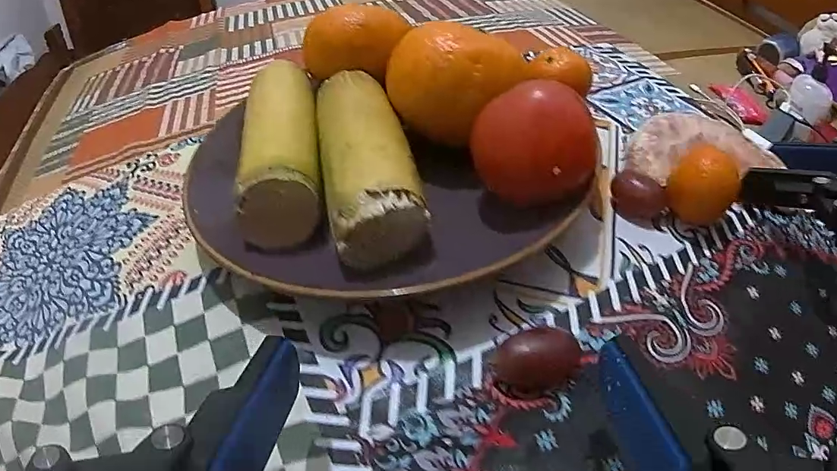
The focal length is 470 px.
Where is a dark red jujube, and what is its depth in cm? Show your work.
Location: (537, 357)
Endpoints: (498, 378), (576, 340)
Size in pixels = √((576 - 498)² + (378 - 340)²) = 87 px
True size ≈ 2.7 cm
Depth = focal length × true size / size in pixels = 470 × 2.7 / 87 = 14.6 cm
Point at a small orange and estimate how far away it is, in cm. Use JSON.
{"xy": [704, 182], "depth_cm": 18.5}
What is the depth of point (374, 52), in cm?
22.1
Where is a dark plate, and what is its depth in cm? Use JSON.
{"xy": [450, 254], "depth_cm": 17.0}
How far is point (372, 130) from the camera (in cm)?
17.8
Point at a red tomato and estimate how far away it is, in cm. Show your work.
Location: (535, 144)
Endpoints: (474, 167), (592, 120)
Size in pixels = √((592 - 474)² + (167 - 120)²) = 127 px
True size ≈ 4.7 cm
Depth = focal length × true size / size in pixels = 470 × 4.7 / 127 = 17.4 cm
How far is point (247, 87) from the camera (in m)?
0.709
